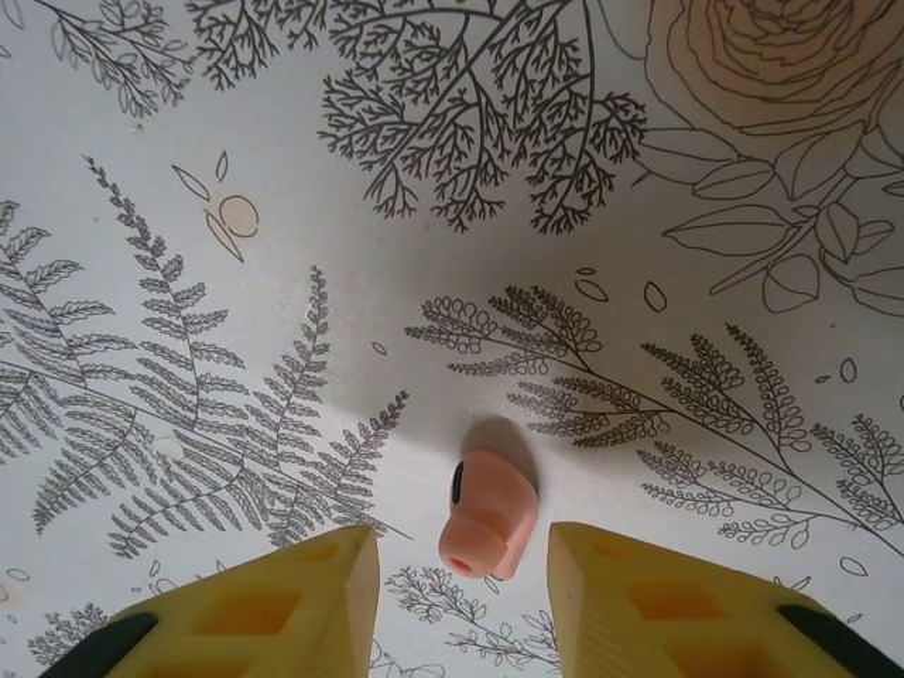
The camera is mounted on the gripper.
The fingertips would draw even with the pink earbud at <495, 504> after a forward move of 1 cm.
